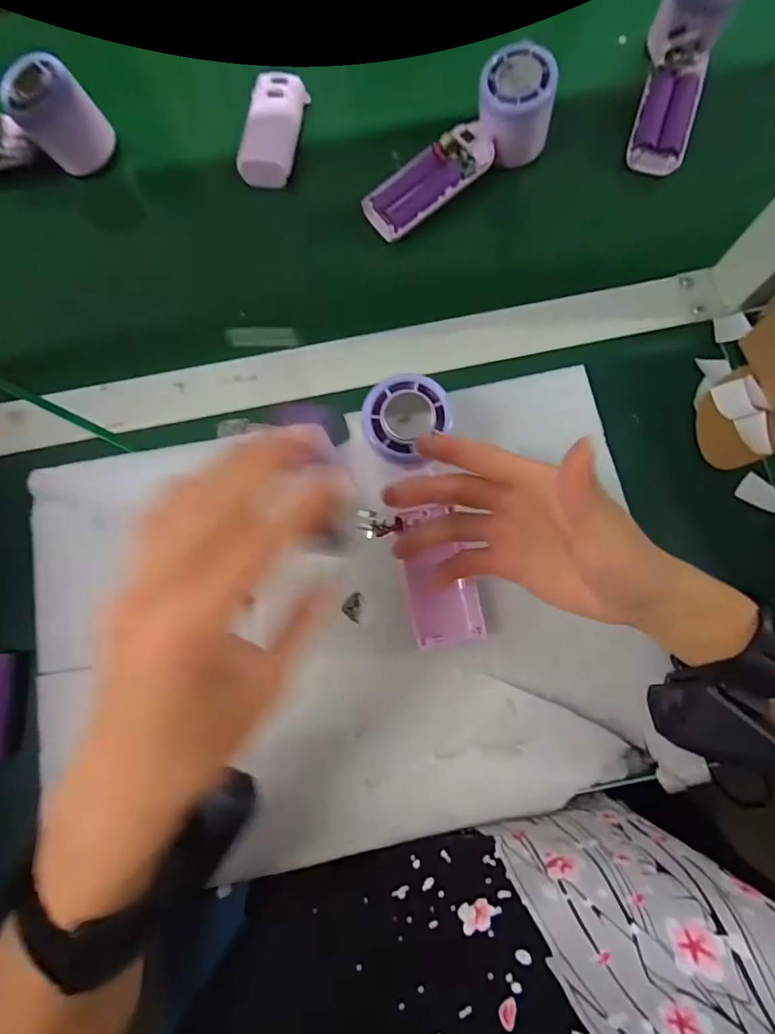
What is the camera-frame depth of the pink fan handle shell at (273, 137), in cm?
40.8
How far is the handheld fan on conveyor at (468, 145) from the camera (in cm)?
38.7
